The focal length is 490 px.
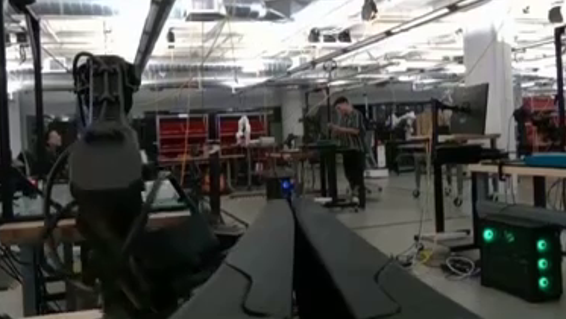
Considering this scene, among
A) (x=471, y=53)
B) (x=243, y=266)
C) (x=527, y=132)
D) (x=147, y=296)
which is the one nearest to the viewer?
(x=243, y=266)

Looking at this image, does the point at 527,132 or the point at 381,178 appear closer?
the point at 527,132

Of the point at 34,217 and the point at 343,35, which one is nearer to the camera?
the point at 34,217

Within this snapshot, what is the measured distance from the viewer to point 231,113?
5549 mm

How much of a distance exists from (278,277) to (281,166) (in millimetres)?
5685

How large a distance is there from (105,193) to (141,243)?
2.33 inches

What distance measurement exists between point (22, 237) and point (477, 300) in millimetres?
2839

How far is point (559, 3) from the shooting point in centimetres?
495.1

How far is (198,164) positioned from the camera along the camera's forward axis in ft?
17.529

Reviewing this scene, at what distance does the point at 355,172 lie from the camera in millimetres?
5703

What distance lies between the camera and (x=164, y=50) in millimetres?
5346

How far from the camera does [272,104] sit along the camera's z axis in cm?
566.4

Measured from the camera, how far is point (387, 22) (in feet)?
18.544

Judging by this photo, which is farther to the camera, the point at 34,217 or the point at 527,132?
the point at 527,132

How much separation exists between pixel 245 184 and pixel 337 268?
5.521 m

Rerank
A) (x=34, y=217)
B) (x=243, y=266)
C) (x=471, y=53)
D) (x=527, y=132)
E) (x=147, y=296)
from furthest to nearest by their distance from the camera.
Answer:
(x=471, y=53), (x=527, y=132), (x=34, y=217), (x=147, y=296), (x=243, y=266)

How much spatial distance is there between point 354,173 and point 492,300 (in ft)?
8.246

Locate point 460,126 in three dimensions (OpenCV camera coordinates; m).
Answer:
(1.432, -0.267, 4.131)

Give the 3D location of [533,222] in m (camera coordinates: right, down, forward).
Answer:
(1.671, 0.422, 3.462)

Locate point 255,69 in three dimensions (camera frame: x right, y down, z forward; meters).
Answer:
(-0.320, -1.020, 5.523)

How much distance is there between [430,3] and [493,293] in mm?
3252

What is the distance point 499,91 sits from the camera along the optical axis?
4.626m

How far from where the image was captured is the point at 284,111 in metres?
5.684
